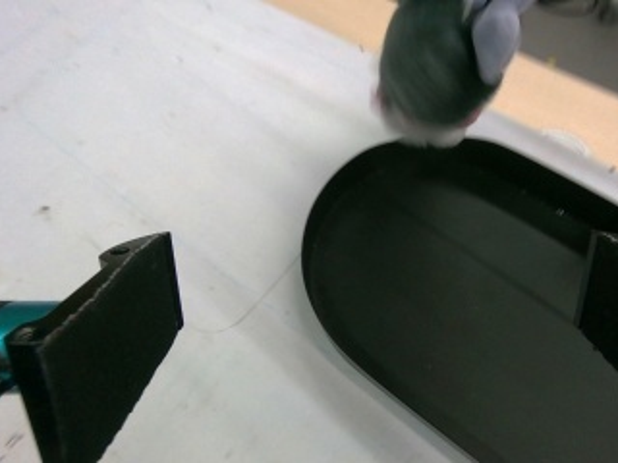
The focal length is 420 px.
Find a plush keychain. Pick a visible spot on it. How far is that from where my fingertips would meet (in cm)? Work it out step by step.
Where the fingertips would meet: pixel (365, 255), depth ≈ 11.2 cm
Plush keychain: pixel (452, 37), depth ≈ 15.5 cm
Ahead = object depth − fingertip depth = 15.5 − 11.2 = 4.3 cm
Right of the fingertips ≈ 3.6 cm
Down from the fingertips ≈ -7.8 cm
Distance = √(ahead² + right² + down²) = √(4.3² + 3.6² + (-7.8)²) = 9.6 cm
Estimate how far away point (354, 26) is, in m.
0.359
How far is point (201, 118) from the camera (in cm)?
31.5
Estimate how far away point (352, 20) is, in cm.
36.3
